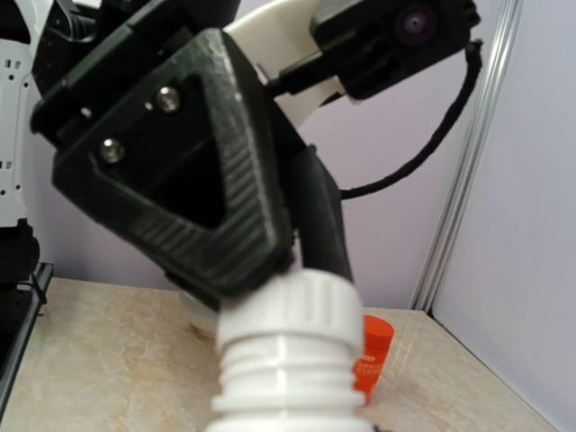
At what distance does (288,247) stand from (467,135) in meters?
0.90

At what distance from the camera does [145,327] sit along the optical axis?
2.019 ft

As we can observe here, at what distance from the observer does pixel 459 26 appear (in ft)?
0.46

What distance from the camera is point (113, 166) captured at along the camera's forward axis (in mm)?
122

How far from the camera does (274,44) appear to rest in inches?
6.39

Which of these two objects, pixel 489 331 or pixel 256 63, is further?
pixel 489 331

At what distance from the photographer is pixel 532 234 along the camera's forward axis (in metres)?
0.73

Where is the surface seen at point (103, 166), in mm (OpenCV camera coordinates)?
(-49, -14, 121)

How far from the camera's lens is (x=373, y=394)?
1.929 ft

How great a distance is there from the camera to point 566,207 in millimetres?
669

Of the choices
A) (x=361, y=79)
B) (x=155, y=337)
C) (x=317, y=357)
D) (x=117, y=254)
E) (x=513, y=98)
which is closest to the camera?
(x=317, y=357)

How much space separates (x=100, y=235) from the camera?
0.73m

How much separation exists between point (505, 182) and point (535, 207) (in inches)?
3.63

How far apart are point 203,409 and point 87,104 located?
43.2 cm

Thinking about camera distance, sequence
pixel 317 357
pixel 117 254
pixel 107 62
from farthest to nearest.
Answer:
pixel 117 254
pixel 107 62
pixel 317 357

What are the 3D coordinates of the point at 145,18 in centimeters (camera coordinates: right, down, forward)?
(-4.2, -6.1, 13.1)

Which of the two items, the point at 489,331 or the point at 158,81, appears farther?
the point at 489,331

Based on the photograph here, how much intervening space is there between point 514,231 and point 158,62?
2.564 ft

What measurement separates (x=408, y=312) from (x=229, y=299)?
0.87 meters

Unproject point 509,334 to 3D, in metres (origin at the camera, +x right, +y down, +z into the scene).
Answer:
(0.395, 0.206, 0.740)

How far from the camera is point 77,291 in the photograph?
25.91 inches

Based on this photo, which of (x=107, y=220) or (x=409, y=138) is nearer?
(x=107, y=220)

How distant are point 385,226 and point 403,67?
762mm
